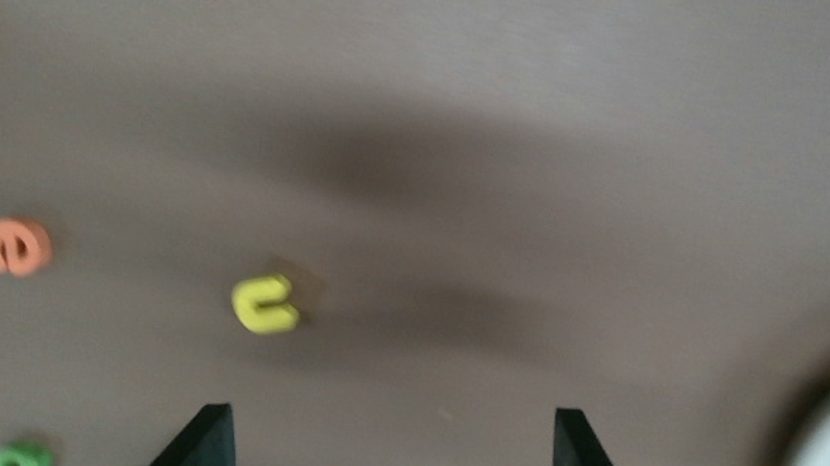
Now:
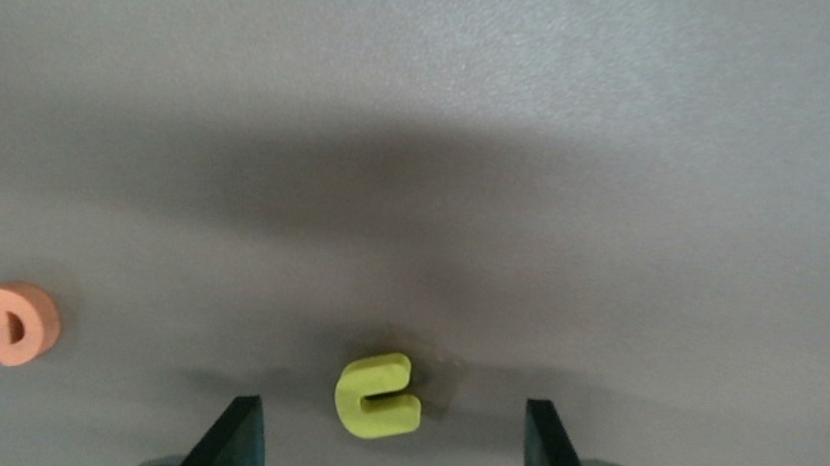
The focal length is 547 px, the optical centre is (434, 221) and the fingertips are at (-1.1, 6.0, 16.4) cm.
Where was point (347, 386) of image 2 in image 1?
[242, 294]
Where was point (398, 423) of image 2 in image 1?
[280, 324]
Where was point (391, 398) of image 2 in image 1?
[276, 306]
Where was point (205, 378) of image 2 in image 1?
[156, 285]
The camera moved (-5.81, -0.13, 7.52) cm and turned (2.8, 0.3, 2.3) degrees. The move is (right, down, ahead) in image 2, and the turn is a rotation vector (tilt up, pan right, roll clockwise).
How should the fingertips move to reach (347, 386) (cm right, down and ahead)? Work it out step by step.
Same point in image 1: (242, 294)
Lens distortion: small
Corrected for the turn = (242, 294) rotated by (-2.8, -0.3, -2.3) degrees = (241, 329)
Shift in x = 241 − 347 = -106 px
Pixels from centre = 241 − 434 = -193 px
Depth = (focal length × move right − pixels from centre × move ahead) / shift = (547 × (-5.81) − (-193) × 7.52) / (-106) = (-3178.07 − (-1451.36)) / (-106) = -1726.71 / (-106) = 16.3 cm
Right of the camera = (x − centre x) × depth / focal length = (347 − 434) × 16.3 / 547 = -2.6 cm
Down from the camera = (y − centre y) × depth / focal length = (386 − 221) × 16.3 / 547 = 4.9 cm
From the fingertips = (right, down, depth) − fingertips = (-2.6, 4.9, 16.3) − (-1.1, 6.0, 16.4) = (-1.5, -1.1, -0.1) cm
Would closing now pinch that exact spot? maybe
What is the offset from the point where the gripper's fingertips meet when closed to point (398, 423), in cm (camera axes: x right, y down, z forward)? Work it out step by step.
Same point in image 1: (280, 324)
Lens distortion: small
Corrected for the turn = (280, 324) rotated by (-2.8, -0.3, -2.3) degrees = (280, 358)
Shift in x = 280 − 398 = -118 px
Pixels from centre = 280 − 434 = -154 px
Depth = (focal length × move right − pixels from centre × move ahead) / shift = (547 × (-5.81) − (-154) × 7.52) / (-118) = (-3178.07 − (-1158.08)) / (-118) = -2019.99 / (-118) = 17.1 cm
Right of the camera = (x − centre x) × depth / focal length = (398 − 434) × 17.1 / 547 = -1.1 cm
Down from the camera = (y − centre y) × depth / focal length = (423 − 221) × 17.1 / 547 = 6.3 cm
From the fingertips = (right, down, depth) − fingertips = (-1.1, 6.3, 17.1) − (-1.1, 6.0, 16.4) = (0.0, 0.3, 0.7) cm
Would closing now pinch that exact spot? maybe
